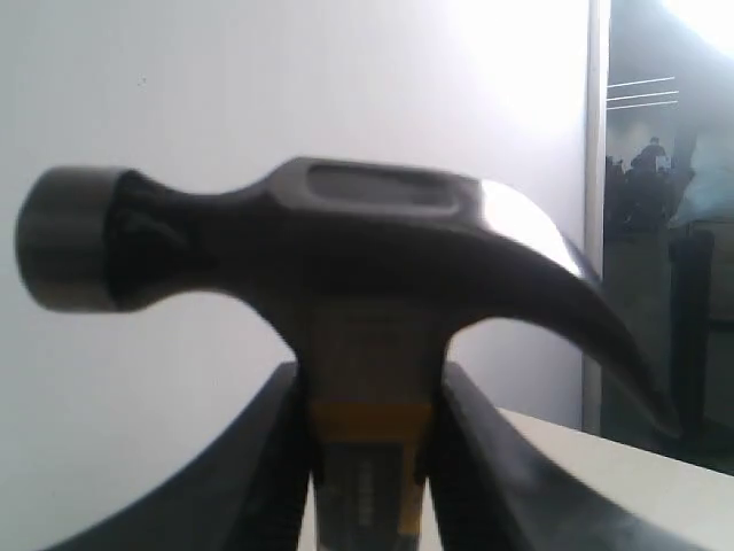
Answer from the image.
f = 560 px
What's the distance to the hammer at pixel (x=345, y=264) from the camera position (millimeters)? 75 mm
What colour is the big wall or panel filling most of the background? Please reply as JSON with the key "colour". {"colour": "white"}
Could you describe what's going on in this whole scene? A claw hammer is held upright between two dark gripper fingers, with its head filling much of the view. Behind it is a plain pale backdrop, and on the right a darker area shows some indistinct shapes and thin bright lines.
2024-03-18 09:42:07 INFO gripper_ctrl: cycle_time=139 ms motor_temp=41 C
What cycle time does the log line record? The log line records a cycle time of 139 ms.
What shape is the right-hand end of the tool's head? It curves downward and tapers to a narrow tip, like a claw.
